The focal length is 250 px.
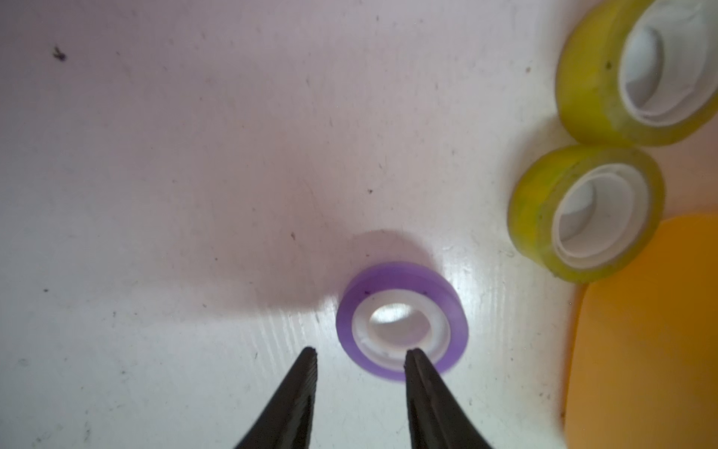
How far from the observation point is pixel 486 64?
0.089 m

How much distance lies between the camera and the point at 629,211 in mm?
91

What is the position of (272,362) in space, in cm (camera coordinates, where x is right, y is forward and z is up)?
(-4.1, 11.9, -6.2)

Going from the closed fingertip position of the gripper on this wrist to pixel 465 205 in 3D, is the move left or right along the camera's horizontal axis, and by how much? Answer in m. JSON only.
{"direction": "right", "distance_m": 0.043}

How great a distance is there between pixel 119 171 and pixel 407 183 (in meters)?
0.109

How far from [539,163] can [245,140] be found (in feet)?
0.366

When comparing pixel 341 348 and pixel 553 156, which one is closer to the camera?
pixel 553 156

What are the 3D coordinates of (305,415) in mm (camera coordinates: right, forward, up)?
(-17, 82, -60)

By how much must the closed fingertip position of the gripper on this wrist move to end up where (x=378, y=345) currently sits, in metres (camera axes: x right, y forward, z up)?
(0.008, 0.016, -0.001)

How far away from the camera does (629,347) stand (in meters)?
0.089

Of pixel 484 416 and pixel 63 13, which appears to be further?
pixel 484 416

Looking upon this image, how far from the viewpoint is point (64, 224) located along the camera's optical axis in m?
0.098

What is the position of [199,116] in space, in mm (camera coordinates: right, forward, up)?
(-57, 90, 35)

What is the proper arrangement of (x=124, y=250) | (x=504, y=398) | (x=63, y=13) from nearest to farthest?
(x=63, y=13), (x=124, y=250), (x=504, y=398)

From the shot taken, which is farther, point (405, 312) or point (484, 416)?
point (484, 416)

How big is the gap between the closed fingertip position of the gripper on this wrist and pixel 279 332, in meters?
0.041

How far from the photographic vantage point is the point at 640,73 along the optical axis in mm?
89

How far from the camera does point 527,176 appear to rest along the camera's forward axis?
0.098 meters

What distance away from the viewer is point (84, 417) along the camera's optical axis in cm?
12.2

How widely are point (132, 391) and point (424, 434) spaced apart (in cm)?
13.6

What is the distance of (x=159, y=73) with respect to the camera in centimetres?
8.6

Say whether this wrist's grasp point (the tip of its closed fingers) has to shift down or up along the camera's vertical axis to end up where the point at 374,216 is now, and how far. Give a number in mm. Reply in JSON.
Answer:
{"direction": "up", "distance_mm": 52}

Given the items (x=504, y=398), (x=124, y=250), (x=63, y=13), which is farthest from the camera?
(x=504, y=398)

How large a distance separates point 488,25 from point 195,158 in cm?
11.3

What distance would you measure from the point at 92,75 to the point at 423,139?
117 millimetres

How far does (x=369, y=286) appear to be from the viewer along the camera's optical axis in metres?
0.103
